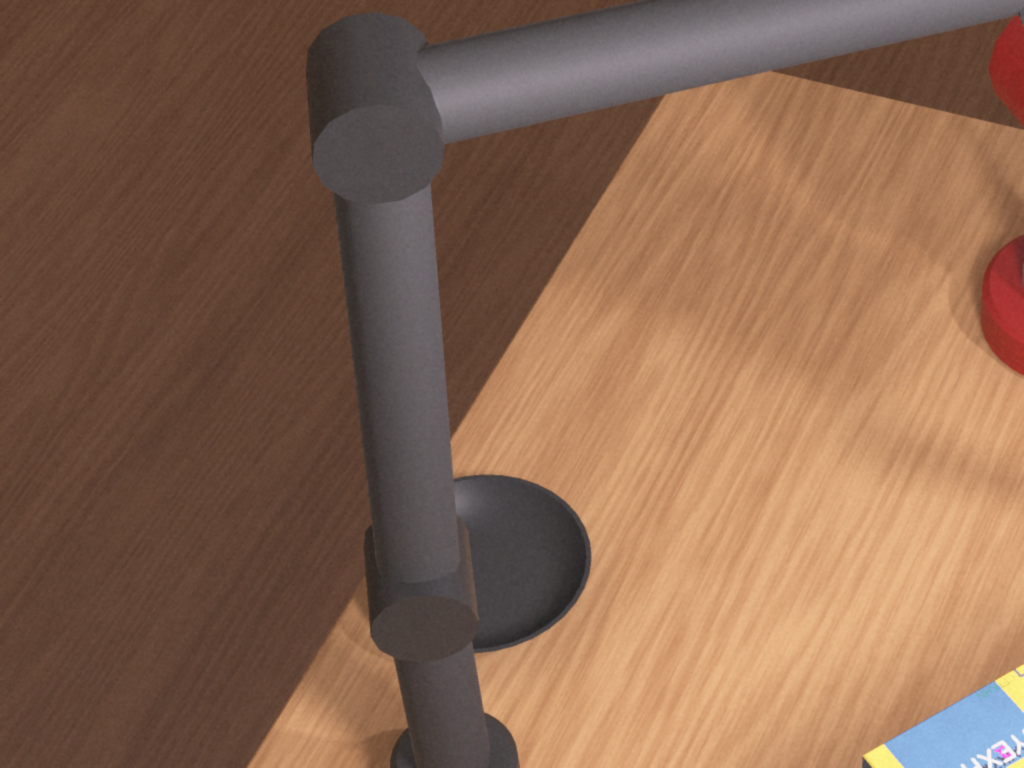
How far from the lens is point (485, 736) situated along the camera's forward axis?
1336mm

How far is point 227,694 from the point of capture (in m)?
2.47

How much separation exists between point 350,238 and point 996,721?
0.36 m

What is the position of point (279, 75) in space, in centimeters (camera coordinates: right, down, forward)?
(-28.1, -37.2, 308.8)

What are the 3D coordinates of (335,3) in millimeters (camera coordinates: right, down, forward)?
(-219, -471, 3171)

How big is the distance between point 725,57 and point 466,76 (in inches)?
4.57

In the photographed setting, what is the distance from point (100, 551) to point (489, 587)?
1212 mm

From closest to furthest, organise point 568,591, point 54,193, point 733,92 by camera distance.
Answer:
point 568,591
point 733,92
point 54,193

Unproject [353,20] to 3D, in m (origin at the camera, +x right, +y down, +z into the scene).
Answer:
(-0.063, -0.145, 1.019)

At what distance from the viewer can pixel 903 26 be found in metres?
1.09

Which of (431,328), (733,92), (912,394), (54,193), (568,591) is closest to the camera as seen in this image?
(431,328)

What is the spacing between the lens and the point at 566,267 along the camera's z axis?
1.64 m

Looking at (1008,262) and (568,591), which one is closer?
(568,591)

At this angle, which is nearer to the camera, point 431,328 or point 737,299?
point 431,328

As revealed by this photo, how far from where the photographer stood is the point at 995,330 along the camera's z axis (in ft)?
5.05

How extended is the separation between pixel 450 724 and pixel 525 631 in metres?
0.15

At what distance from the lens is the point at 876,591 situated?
1.45 meters

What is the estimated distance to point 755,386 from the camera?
61.38 inches

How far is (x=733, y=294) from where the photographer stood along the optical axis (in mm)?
1613

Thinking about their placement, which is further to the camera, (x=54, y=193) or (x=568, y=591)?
(x=54, y=193)

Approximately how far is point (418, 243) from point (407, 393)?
0.281 feet

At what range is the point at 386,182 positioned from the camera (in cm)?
101.3

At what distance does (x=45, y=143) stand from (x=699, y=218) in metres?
1.55
